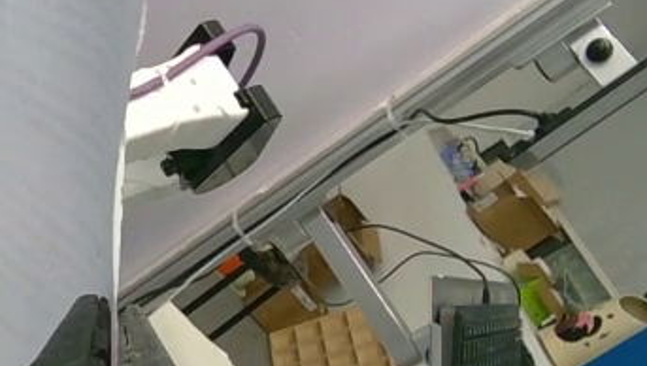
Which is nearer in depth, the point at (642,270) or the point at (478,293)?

point at (478,293)

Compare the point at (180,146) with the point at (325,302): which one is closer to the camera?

point at (180,146)

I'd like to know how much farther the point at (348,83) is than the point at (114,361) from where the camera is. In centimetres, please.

78.5

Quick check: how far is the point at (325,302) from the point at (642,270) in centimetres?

113.9

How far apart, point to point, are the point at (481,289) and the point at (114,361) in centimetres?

75.4

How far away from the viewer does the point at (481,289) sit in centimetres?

83.1

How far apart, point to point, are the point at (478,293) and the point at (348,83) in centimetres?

24.8

